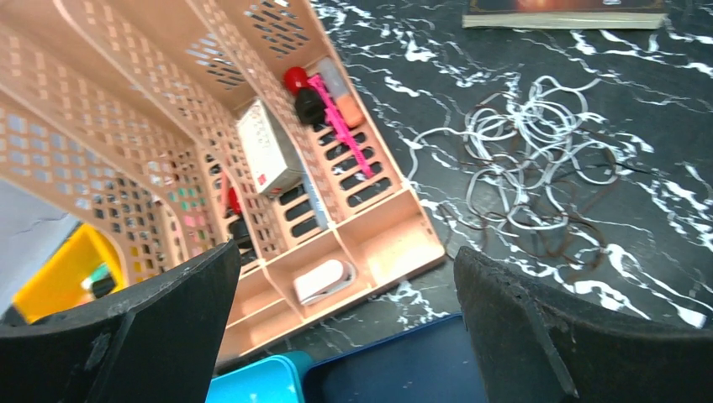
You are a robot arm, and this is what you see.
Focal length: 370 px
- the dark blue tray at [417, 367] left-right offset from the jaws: Right: 72 mm.
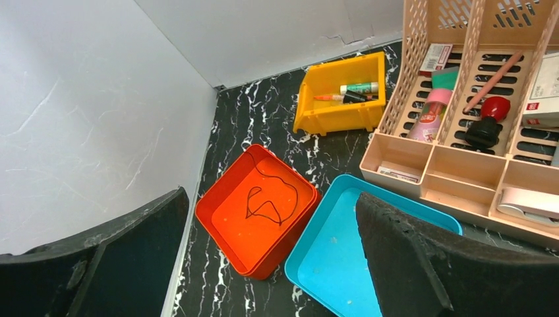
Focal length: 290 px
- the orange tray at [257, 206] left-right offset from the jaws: Left: 30 mm.
